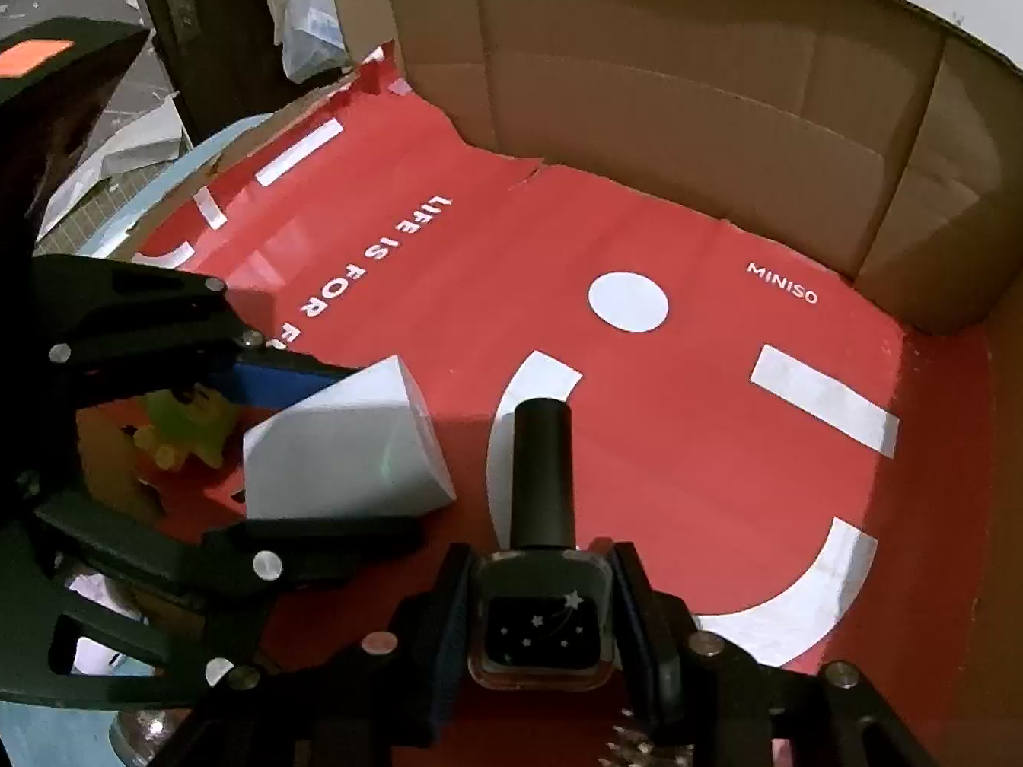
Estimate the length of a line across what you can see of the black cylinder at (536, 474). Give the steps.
Actual size ≈ 1.6 cm
Endpoints: (513, 474), (572, 474)
Size in pixels = 572 − 513 = 59 px
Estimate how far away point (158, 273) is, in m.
0.104
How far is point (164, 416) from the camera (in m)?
0.125
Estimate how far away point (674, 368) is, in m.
0.161
